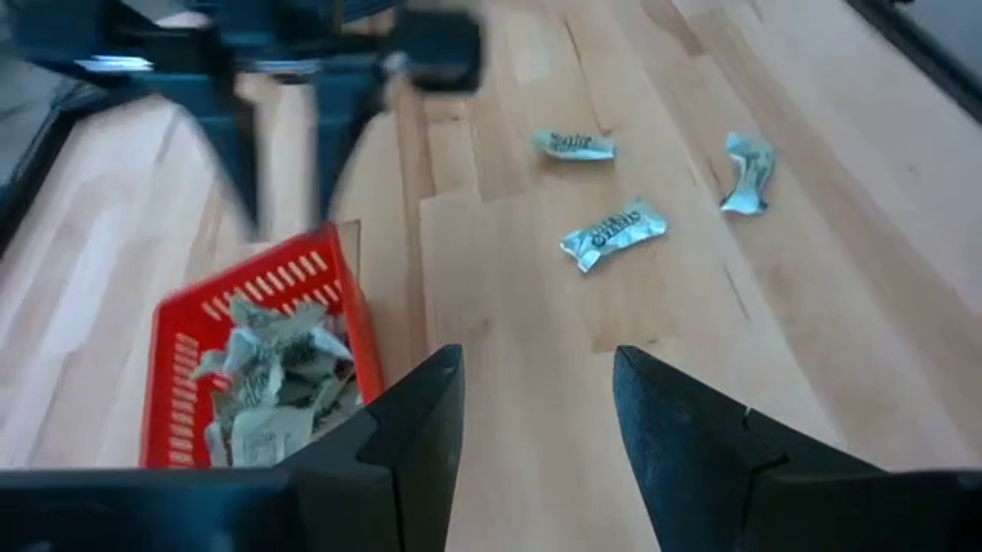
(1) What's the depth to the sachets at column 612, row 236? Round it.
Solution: 27 cm
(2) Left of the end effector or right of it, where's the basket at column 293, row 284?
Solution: Left
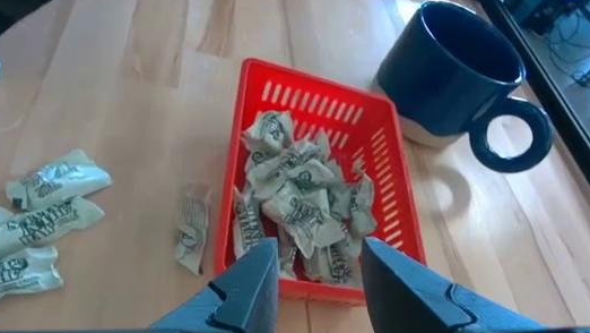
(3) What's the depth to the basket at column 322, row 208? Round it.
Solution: 23 cm
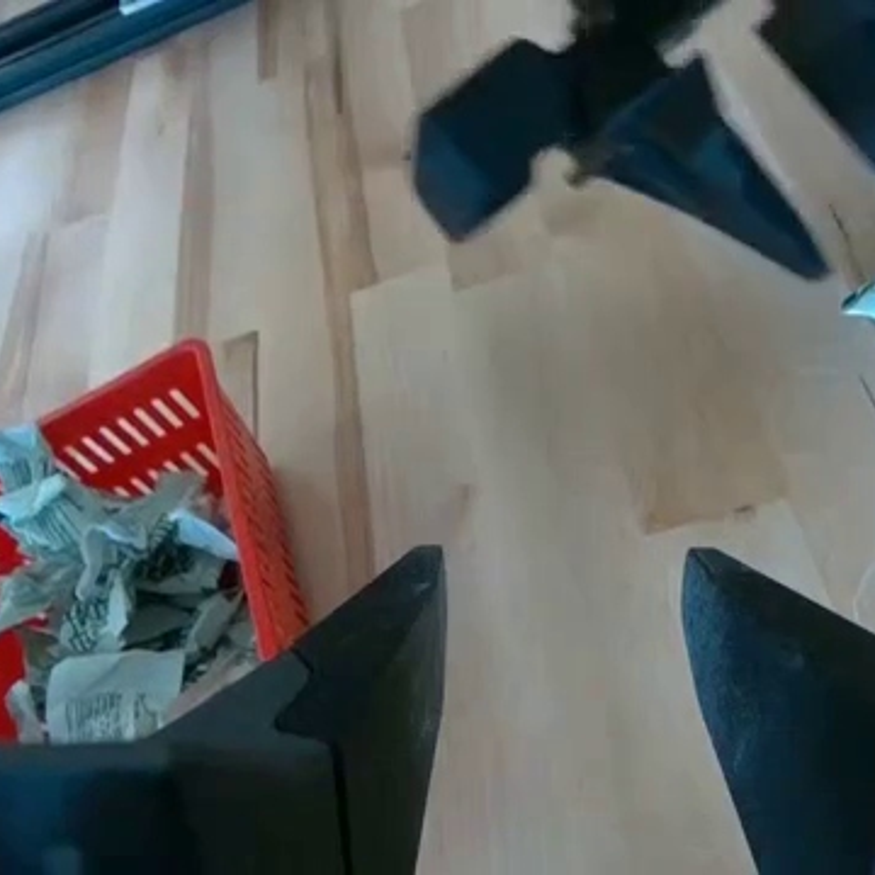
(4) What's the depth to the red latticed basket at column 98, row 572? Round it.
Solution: 24 cm
